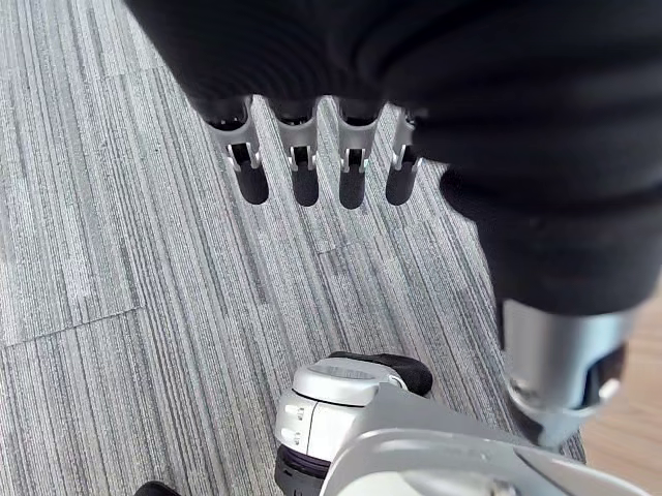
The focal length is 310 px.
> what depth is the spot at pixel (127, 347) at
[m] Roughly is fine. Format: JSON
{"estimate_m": 0.54}
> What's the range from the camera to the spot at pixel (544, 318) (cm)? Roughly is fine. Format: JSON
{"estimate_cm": 6}
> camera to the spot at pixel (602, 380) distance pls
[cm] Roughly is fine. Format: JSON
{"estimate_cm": 7}
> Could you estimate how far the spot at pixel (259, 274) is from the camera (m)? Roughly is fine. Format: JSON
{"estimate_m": 0.59}
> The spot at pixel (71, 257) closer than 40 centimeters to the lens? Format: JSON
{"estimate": false}
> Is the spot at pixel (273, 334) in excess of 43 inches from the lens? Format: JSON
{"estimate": false}
